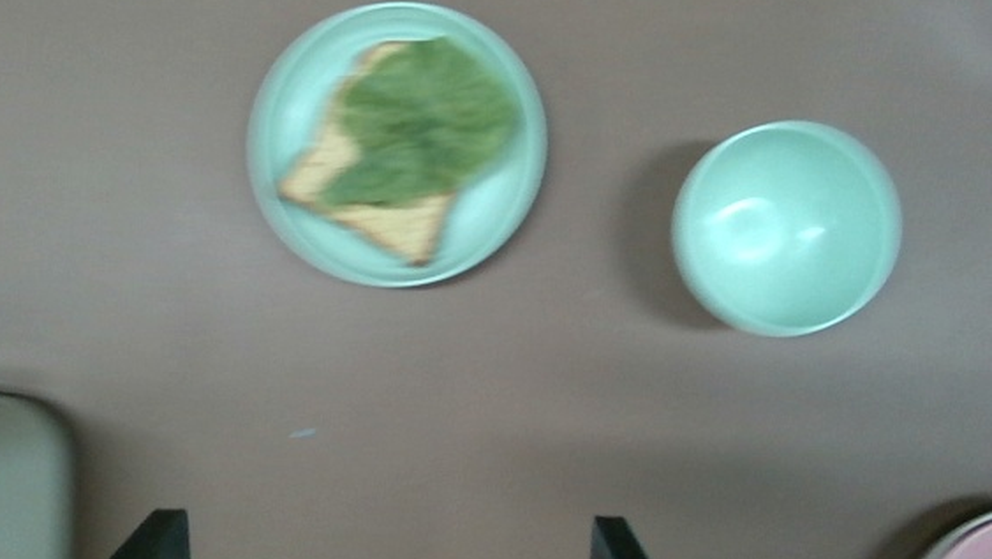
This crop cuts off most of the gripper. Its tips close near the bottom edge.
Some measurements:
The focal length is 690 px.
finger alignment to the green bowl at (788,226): 25.6 cm to the right, 8.2 cm up
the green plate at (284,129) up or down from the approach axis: up
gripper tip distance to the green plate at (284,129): 38.0 cm
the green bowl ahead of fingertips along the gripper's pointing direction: 31.7 cm
